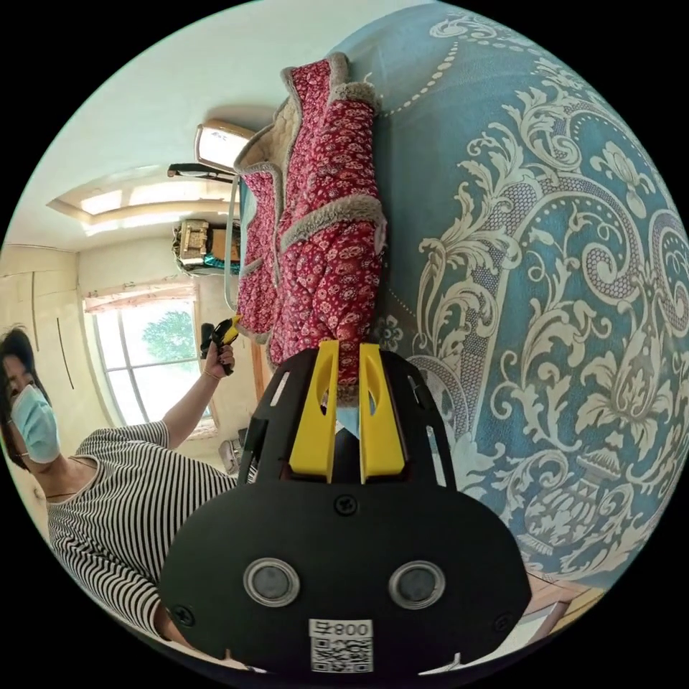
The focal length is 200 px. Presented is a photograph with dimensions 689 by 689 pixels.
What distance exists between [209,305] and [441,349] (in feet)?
10.24

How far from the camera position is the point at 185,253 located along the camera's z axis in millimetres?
1521

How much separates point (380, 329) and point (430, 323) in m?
0.06

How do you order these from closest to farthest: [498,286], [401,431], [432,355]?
[401,431], [498,286], [432,355]

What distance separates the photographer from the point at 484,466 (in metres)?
0.11

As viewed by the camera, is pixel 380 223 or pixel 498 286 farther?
pixel 380 223

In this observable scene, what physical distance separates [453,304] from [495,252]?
0.05 m

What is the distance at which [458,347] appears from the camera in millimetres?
133

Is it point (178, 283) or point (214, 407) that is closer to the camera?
point (178, 283)

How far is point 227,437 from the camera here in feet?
10.65

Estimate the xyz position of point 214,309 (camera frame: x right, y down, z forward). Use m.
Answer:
(-1.925, -0.590, 2.479)

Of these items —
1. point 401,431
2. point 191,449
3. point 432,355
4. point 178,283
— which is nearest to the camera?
point 401,431

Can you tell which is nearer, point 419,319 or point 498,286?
point 498,286

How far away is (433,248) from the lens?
13.6cm

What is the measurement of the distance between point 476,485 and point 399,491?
5.04 inches

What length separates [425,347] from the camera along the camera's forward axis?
0.16m

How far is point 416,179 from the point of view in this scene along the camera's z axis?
130 mm

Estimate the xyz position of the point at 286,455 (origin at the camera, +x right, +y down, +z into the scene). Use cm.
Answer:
(-2.1, 3.5, 6.1)

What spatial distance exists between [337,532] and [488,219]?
0.569 feet

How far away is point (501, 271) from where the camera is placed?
99 mm

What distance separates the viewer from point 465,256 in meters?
0.12

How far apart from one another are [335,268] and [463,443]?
17.1 cm

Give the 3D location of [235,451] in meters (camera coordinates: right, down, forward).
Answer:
(-2.120, 1.868, 3.138)
